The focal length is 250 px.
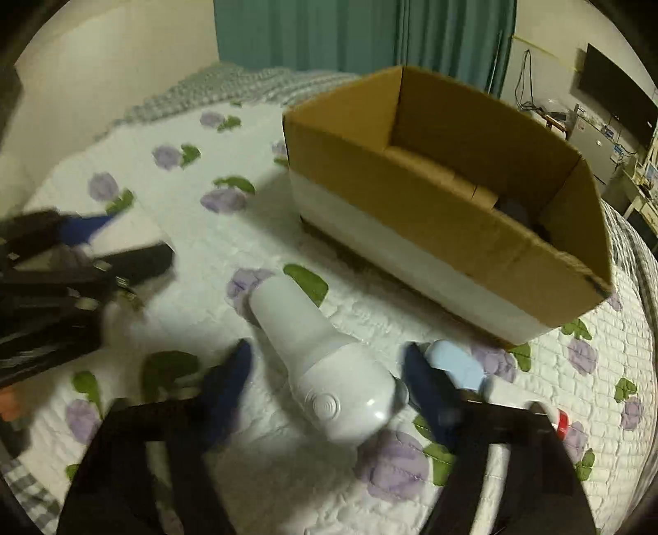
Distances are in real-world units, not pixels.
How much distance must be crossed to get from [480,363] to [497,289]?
67 mm

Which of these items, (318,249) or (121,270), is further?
(318,249)

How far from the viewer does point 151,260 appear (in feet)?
0.351

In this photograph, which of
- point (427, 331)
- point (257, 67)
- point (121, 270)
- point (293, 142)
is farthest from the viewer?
point (257, 67)

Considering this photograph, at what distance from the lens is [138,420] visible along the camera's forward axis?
54 millimetres

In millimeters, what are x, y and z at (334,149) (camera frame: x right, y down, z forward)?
(3, -67, 122)

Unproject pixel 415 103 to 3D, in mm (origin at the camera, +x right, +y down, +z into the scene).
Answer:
(96, -192, 223)

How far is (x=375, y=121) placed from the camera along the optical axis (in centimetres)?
22.4

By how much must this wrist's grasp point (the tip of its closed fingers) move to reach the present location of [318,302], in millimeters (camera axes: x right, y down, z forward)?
(-8, -19, 43)

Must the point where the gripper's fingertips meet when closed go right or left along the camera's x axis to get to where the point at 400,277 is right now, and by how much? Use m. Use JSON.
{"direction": "right", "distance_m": 0.047}

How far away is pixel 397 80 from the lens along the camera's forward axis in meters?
0.203

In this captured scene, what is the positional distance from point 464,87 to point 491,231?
19.6 centimetres

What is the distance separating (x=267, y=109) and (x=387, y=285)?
1.137 ft

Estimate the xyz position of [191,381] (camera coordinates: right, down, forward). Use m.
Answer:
(-0.082, 0.062, 0.126)

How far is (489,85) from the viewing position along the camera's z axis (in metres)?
1.236

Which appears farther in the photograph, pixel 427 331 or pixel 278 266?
pixel 278 266

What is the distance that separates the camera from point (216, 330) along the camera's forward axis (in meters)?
0.148

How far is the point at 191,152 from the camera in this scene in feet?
0.887

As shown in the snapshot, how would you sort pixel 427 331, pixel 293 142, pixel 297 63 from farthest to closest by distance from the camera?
pixel 297 63 → pixel 427 331 → pixel 293 142

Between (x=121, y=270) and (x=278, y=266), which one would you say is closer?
(x=121, y=270)

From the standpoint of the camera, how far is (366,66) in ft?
4.409

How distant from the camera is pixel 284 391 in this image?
13.1 centimetres

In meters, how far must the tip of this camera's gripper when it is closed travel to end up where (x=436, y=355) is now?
0.066

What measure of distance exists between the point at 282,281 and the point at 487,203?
0.751 feet

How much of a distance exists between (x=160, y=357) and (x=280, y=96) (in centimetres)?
43.7

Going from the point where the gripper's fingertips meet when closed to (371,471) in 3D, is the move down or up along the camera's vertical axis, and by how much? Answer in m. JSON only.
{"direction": "down", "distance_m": 0.070}

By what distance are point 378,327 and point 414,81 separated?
9.92 inches
